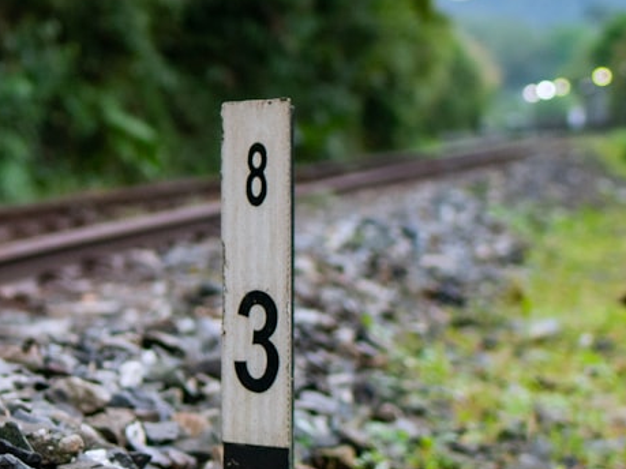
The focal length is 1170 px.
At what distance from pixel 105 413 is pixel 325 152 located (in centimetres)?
1851

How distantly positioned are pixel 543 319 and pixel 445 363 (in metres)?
1.31

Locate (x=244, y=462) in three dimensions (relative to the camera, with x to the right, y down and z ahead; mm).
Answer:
(-160, 529, 2748)

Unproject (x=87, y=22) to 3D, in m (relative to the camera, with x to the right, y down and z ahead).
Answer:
(-2.90, -2.74, 14.85)

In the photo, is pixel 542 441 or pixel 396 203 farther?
pixel 396 203

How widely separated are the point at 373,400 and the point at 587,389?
3.53 feet

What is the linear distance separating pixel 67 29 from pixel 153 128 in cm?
224

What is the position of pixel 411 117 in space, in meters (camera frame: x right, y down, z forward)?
(2.31, -2.76, 27.73)

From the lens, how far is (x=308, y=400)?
438cm

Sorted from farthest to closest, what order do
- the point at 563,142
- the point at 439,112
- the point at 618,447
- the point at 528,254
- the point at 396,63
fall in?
1. the point at 439,112
2. the point at 563,142
3. the point at 396,63
4. the point at 528,254
5. the point at 618,447

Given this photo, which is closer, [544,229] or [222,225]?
[222,225]

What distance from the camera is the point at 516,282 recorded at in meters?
7.75

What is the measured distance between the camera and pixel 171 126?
1706 centimetres

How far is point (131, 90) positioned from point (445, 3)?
67.6 ft

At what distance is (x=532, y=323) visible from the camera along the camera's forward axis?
648 centimetres

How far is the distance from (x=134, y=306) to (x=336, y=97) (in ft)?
58.8

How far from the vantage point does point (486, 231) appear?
32.9ft

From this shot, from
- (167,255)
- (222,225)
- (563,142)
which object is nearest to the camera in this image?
(222,225)

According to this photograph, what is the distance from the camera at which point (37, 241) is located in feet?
22.7

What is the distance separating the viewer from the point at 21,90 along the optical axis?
12.8 metres

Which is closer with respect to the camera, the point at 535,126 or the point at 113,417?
the point at 113,417

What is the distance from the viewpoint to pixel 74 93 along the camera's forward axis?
14.3 metres
